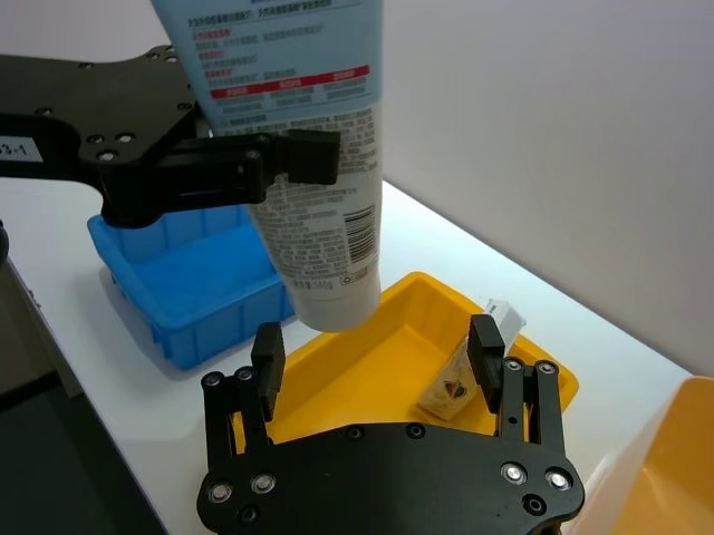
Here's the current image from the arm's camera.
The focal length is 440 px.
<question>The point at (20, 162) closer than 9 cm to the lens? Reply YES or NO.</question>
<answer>NO</answer>
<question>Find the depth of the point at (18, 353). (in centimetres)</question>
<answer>97.0 cm</answer>
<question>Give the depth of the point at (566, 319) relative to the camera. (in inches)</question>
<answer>20.4 in</answer>
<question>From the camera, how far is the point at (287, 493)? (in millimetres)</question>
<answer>101 mm</answer>
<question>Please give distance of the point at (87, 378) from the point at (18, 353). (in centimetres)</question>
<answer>79.7 cm</answer>
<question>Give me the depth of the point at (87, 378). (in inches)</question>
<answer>14.9 in</answer>
